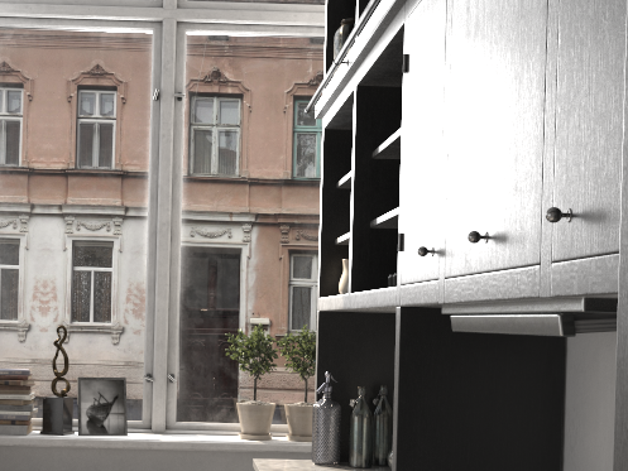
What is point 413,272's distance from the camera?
2.60 m

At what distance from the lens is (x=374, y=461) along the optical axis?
4214mm

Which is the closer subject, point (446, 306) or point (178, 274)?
point (446, 306)

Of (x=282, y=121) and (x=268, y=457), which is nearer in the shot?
(x=268, y=457)

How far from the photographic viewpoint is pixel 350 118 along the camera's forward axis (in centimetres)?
414

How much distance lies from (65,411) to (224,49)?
1.82m

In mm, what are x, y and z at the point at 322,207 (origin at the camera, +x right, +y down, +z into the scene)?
(31, -105, 4354)

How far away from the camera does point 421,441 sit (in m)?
2.72

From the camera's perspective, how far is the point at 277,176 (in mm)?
5244

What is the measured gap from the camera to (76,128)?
5.15 m

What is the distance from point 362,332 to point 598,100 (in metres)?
2.89

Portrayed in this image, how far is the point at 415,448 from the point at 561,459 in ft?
1.20

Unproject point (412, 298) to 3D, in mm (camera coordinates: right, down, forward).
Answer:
(224, 146, 2601)

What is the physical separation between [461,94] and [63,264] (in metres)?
3.23

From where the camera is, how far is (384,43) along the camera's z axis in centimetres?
311

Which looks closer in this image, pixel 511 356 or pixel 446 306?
pixel 446 306

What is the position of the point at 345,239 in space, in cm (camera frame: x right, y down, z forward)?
(11, 2, 408)

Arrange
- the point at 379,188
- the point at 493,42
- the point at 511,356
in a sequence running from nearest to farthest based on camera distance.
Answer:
the point at 493,42, the point at 511,356, the point at 379,188

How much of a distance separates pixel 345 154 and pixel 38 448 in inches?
73.5

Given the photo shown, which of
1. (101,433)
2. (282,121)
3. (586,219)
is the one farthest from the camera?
(282,121)

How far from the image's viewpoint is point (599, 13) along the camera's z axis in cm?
152

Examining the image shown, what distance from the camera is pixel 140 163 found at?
517 centimetres

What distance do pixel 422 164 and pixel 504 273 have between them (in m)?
0.71
